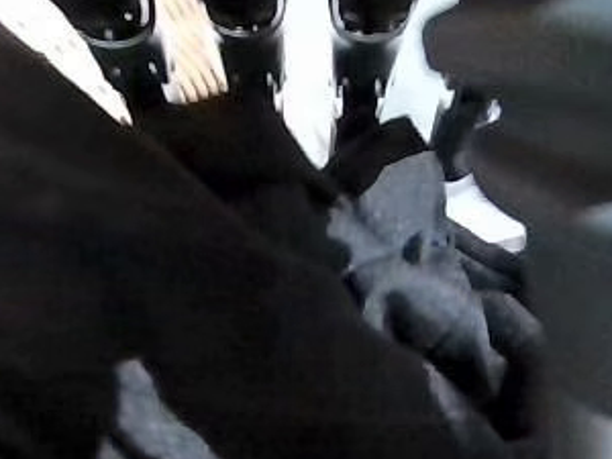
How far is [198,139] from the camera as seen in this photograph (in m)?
0.138

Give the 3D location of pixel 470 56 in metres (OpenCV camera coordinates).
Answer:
(0.015, -0.016, 0.065)

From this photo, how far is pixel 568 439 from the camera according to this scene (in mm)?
73

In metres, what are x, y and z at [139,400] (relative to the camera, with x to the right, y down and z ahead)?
(-0.026, 0.026, 0.095)

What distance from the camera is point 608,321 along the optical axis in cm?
6.5

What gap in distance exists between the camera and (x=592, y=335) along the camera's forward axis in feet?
0.218

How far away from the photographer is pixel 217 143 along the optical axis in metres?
0.138

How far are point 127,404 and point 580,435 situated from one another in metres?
0.063

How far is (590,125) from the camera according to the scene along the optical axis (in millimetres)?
59

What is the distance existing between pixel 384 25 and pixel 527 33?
0.073 m

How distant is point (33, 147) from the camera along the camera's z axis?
0.352ft

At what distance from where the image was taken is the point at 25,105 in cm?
11.2

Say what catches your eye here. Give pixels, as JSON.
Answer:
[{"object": "black garment", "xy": [17, 335]}]
